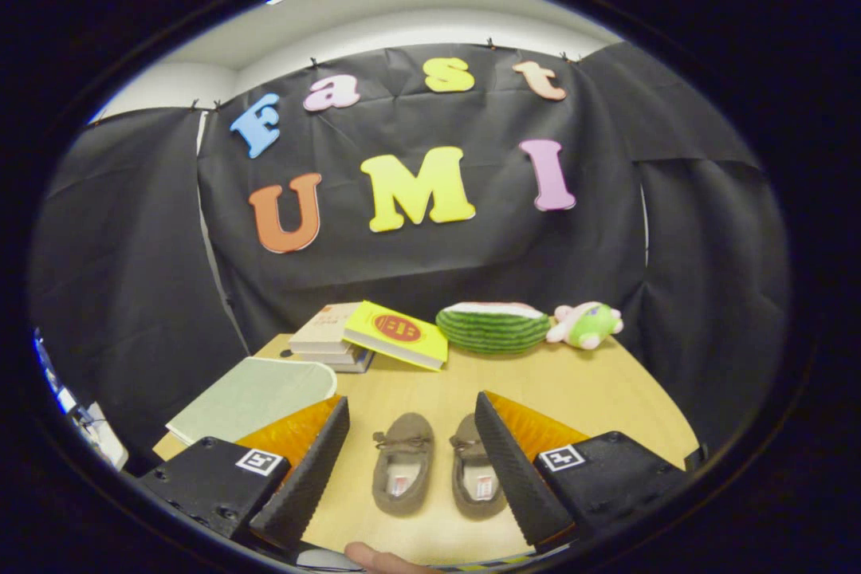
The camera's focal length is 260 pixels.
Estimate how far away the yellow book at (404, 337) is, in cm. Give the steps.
Actual size: about 26.9 cm
Endpoints: (349, 318), (446, 352)
Size in the image = sqrt((446 - 349)^2 + (352 - 318)^2) = 103 px
Depth = focal length * actual size / size in the image = 260 * 26.9 / 103 = 67.9 cm
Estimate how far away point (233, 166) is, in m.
0.83
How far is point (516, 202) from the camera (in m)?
0.79
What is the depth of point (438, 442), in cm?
39.2
